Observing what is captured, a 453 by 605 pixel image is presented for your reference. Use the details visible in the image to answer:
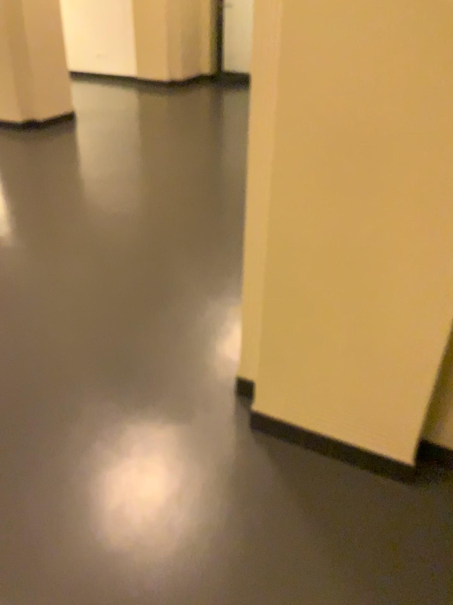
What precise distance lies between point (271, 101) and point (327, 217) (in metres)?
0.36

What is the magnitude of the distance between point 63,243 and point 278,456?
202 centimetres

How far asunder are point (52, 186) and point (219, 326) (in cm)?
231

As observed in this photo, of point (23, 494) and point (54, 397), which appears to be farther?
point (54, 397)

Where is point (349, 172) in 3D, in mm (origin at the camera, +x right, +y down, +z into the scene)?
(301, -300, 1249)

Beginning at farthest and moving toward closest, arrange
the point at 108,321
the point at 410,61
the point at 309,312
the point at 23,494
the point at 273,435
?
the point at 108,321, the point at 273,435, the point at 23,494, the point at 309,312, the point at 410,61

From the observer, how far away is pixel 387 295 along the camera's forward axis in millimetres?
1355

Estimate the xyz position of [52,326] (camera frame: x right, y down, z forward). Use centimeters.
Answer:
(-81, 14, 238)

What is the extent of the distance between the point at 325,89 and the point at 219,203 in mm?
2607

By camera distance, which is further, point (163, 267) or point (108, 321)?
point (163, 267)

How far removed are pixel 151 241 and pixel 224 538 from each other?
6.75 ft

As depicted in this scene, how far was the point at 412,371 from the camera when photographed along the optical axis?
1.43m

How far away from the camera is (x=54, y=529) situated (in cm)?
151

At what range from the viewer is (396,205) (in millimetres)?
1235

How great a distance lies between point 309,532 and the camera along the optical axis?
1.52m

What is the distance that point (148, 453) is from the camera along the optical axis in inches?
69.4

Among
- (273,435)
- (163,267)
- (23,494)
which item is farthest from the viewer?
(163,267)

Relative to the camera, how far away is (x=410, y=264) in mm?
1287

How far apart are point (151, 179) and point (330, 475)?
3.10 metres

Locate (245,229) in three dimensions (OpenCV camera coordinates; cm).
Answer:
(6, -21, 158)

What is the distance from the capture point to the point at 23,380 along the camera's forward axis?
2.06 meters

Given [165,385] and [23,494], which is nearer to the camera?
[23,494]

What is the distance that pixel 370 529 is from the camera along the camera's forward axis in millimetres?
1529
